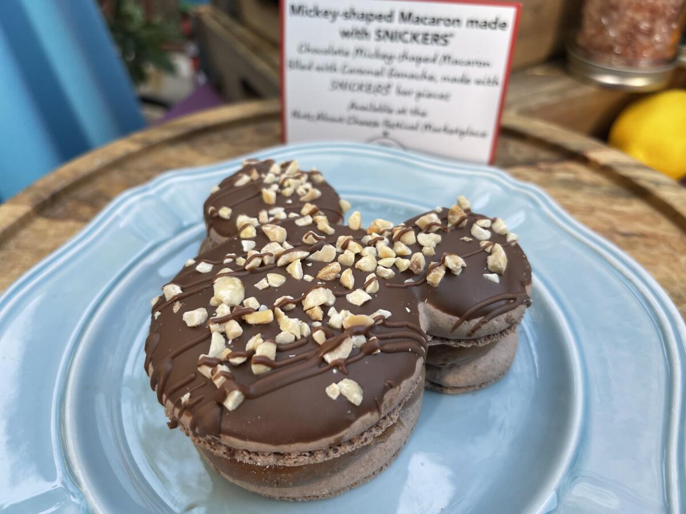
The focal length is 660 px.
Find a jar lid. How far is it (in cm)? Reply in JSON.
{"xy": [618, 74], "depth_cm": 43.6}
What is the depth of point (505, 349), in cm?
28.6
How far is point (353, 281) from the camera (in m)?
0.261
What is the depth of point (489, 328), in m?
0.266
